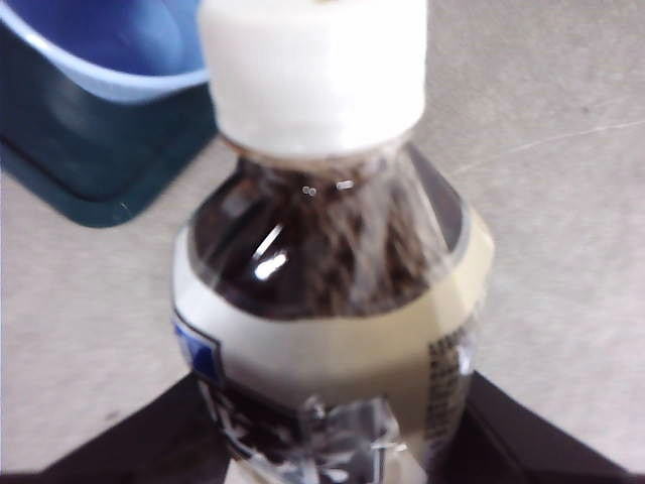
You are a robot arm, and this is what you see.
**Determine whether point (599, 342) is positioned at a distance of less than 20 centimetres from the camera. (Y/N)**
N

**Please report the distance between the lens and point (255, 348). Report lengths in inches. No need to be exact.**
3

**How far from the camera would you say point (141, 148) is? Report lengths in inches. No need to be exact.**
9

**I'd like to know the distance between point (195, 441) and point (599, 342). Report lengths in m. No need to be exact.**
0.43

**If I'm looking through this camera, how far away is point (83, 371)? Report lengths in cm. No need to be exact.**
22

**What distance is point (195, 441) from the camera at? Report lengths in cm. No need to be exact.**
8

